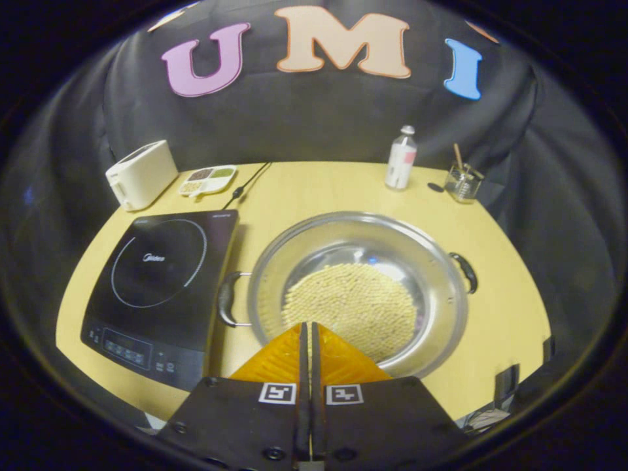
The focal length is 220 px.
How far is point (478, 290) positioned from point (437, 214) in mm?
239

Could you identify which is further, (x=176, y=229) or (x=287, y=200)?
(x=287, y=200)

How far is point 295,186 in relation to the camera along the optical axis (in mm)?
528

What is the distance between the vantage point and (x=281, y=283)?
286 millimetres

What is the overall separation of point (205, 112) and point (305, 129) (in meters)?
0.312

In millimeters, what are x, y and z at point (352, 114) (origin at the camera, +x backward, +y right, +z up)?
(-506, 112, 398)

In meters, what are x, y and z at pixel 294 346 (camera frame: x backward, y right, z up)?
(-0.106, -0.012, -0.073)

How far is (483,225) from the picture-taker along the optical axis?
1.402 ft

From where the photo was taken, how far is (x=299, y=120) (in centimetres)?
52.4

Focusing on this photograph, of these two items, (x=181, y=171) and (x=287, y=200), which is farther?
(x=181, y=171)

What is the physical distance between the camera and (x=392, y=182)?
0.509 m

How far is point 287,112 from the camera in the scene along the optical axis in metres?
0.501

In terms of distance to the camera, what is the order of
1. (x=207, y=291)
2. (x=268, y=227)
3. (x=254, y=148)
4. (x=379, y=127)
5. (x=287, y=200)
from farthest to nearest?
(x=254, y=148), (x=379, y=127), (x=287, y=200), (x=268, y=227), (x=207, y=291)

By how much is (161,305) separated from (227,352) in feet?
0.391

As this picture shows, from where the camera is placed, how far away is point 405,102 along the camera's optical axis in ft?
1.490

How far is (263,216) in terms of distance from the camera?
1.437 ft

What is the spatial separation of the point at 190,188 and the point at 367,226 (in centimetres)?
47.4

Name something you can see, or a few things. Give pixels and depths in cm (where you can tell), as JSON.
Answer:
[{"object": "small divided dish", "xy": [206, 179], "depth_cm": 52.2}, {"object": "white toaster", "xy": [141, 174], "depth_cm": 39.6}, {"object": "pot", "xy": [360, 293], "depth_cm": 29.8}, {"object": "induction cooktop", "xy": [157, 287], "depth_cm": 23.9}, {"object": "small bottle", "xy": [401, 159], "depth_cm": 45.0}, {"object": "glass jar", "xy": [462, 183]}]
